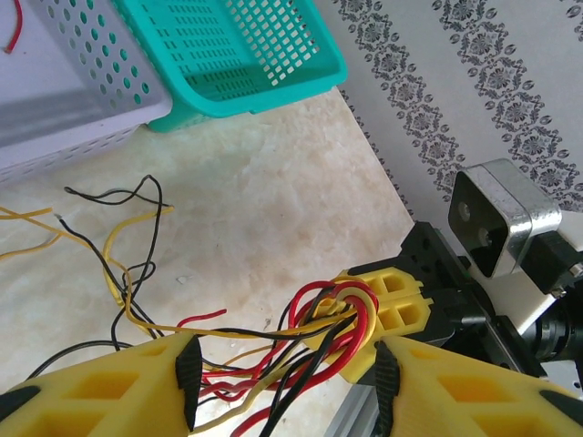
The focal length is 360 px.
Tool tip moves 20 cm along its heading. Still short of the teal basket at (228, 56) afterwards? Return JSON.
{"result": true}

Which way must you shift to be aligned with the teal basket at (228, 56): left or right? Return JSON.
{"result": "left"}

